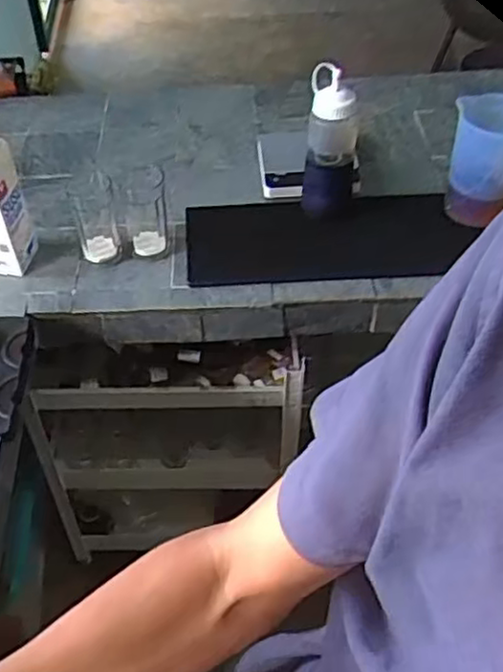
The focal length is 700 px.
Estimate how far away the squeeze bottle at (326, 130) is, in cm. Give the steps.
Edge pixels: (339, 65), (326, 216)
Real size ≈ 22.9 cm
Size in pixels = √((339 − 326)² + (216 − 65)²) = 152 px
Distance from the camera = focal length × real size ÷ size in pixels = 700 × 22.9 ÷ 152 = 105.5 cm
